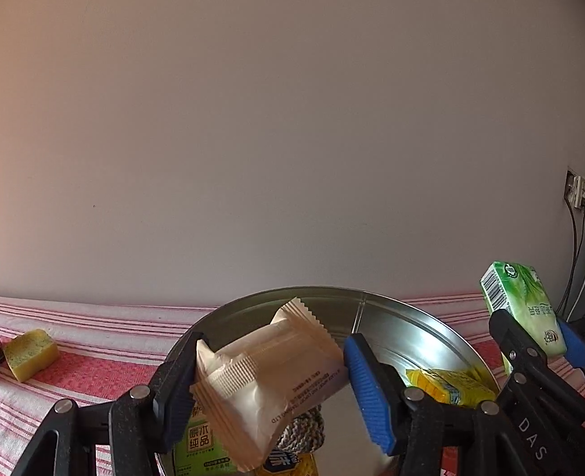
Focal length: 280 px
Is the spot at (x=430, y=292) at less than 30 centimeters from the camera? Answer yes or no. No
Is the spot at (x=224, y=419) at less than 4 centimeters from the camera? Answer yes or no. No
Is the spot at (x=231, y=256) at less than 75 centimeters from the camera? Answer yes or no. Yes
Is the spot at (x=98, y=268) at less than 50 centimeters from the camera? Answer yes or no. Yes
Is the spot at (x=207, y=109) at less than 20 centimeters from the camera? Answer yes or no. No
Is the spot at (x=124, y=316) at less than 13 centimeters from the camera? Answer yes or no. No
